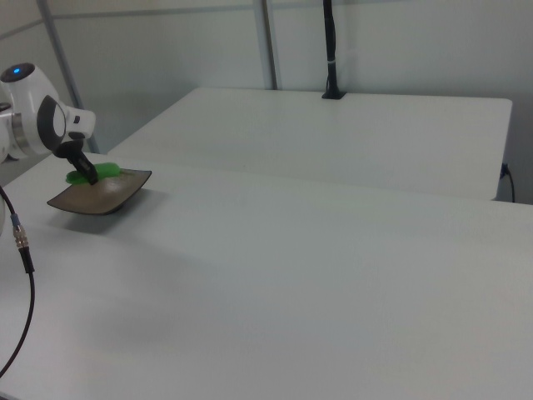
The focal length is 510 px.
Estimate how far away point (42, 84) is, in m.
1.002
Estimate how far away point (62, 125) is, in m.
1.018
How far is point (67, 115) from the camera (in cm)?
109.7
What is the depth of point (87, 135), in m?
1.104
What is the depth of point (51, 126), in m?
0.978
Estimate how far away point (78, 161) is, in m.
1.179
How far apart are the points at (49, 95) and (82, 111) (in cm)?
10.7
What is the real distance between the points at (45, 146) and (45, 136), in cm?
2.1
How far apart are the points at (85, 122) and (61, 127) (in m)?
0.099
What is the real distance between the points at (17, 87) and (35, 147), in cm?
12.0
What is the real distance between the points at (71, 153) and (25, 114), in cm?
20.0
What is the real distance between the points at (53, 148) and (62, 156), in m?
0.159
